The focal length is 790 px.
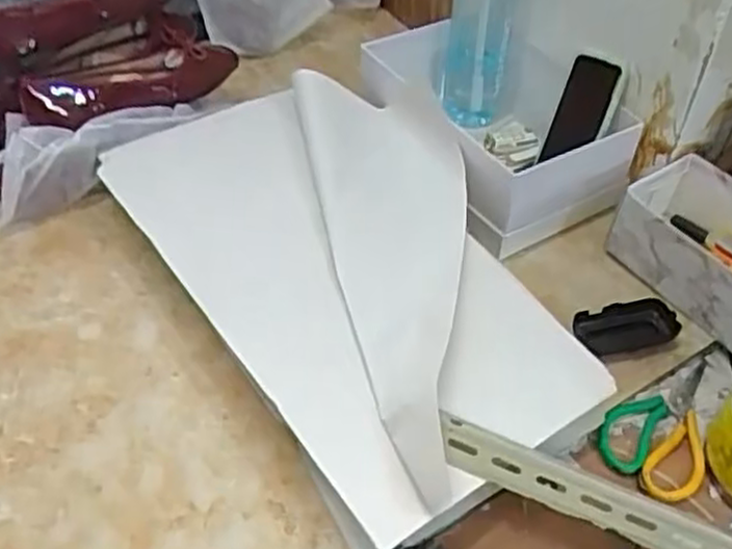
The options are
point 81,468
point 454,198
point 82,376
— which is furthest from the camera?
point 454,198

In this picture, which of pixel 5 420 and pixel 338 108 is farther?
pixel 338 108

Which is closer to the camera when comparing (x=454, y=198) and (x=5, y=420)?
(x=5, y=420)

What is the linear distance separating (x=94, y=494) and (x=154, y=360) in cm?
14.7

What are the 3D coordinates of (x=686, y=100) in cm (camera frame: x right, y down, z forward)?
(34.4, -18.7, 82.6)

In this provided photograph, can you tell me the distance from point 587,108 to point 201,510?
635 mm

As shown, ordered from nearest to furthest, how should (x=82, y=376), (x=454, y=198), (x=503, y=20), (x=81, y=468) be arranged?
(x=81, y=468) → (x=82, y=376) → (x=503, y=20) → (x=454, y=198)

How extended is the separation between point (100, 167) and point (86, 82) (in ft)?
0.33

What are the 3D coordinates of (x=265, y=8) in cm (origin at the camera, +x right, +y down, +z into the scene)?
(-13.8, -36.9, 111.9)

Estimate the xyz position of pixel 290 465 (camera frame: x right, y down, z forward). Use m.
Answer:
(-0.064, 0.165, 0.695)

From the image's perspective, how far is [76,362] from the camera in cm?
78.0

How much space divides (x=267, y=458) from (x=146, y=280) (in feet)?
0.86

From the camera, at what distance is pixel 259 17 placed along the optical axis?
112.4 cm

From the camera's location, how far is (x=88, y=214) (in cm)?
90.9

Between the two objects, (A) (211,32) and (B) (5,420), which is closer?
(B) (5,420)

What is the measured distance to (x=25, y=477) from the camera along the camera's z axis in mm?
696

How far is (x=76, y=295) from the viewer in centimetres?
83.6

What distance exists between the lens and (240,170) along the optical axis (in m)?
0.88

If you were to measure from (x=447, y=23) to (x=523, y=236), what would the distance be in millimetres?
320

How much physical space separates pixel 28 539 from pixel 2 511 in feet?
0.12

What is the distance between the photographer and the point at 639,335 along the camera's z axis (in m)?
0.80

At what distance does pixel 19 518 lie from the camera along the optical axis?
67.2 centimetres

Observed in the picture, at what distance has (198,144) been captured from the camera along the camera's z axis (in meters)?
0.91
